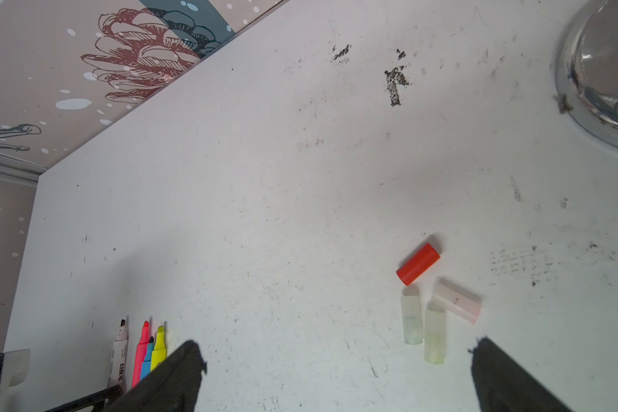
Operator: Pretend the robot grabs the red pen cap seen at (427, 256) and brings it to the blue pen seen at (146, 362). Does the gripper carry it left or right in the frame?
Robot: Left.
Operator: Based on this camera view, which vertical direction (up or down) moves the gripper toward the blue pen seen at (146, 362)?
Robot: Down.
Operator: If the robot picked up the red pen cap seen at (427, 256), would it need to carry it left or right to reach the yellow marker seen at (160, 336)?
Robot: Left.
Operator: Answer up or down. In the frame, which way is the red pen cap seen at (427, 256) from the blue pen seen at (146, 362)?
Robot: Up.
